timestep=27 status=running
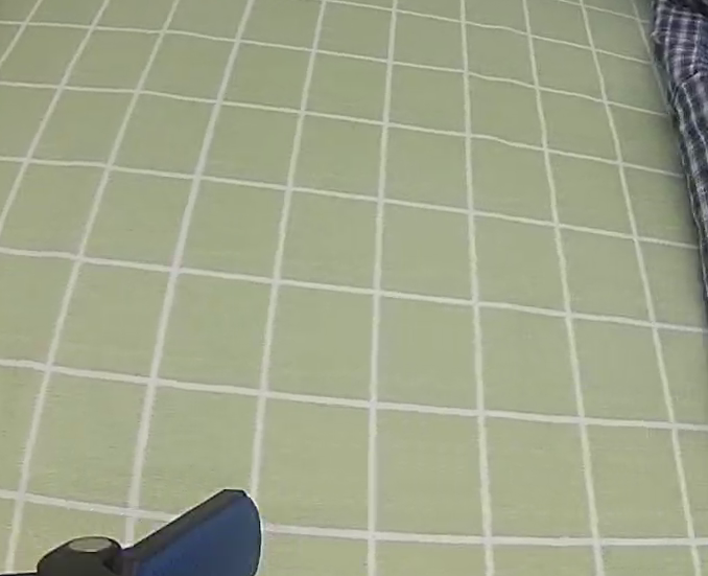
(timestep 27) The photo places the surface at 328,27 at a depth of 38.2 centimetres.
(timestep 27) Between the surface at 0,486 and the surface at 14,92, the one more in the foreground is the surface at 0,486.
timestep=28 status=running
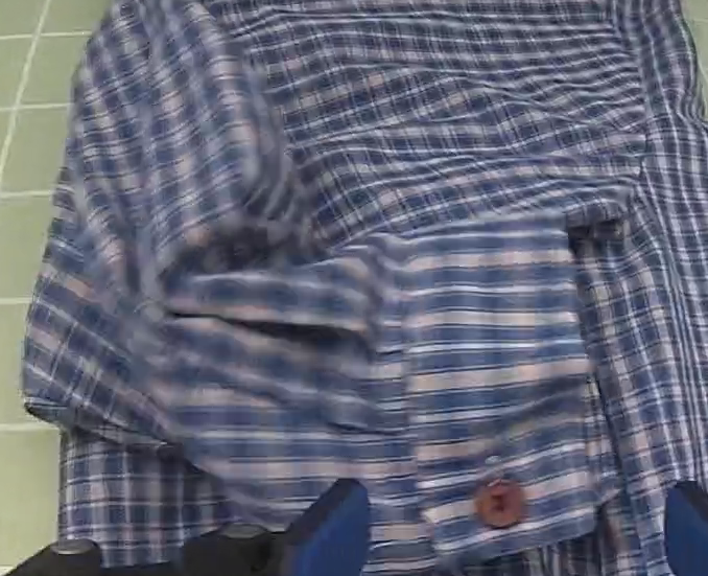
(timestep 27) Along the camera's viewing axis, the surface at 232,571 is 12.5 centimetres out.
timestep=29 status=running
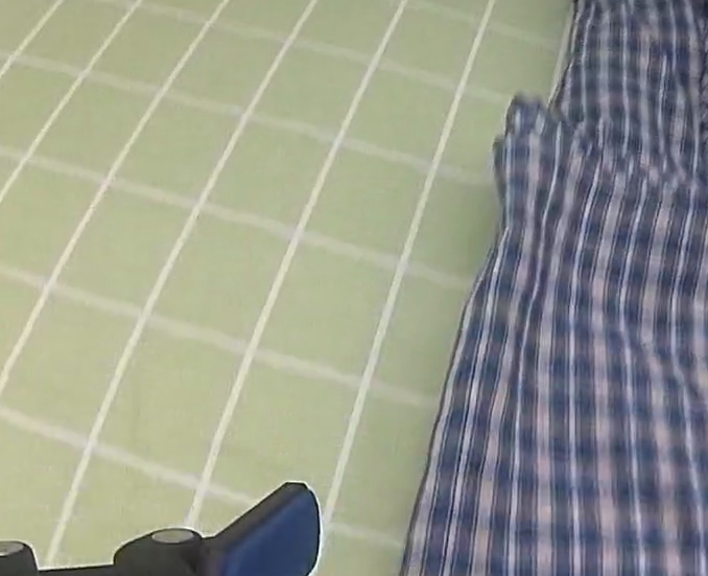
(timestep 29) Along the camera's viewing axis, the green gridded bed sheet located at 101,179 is 27.3 centimetres out.
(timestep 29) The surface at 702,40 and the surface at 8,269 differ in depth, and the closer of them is the surface at 8,269.
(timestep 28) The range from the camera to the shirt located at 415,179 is 24.1 centimetres.
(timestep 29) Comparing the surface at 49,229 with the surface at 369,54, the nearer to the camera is the surface at 49,229.
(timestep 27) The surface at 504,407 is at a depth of 27.0 centimetres.
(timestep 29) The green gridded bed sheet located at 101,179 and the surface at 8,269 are 4.8 centimetres apart.
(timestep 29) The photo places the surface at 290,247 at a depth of 26.5 centimetres.
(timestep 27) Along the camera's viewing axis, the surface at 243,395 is 26.0 centimetres out.
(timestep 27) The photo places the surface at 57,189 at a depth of 30.0 centimetres.
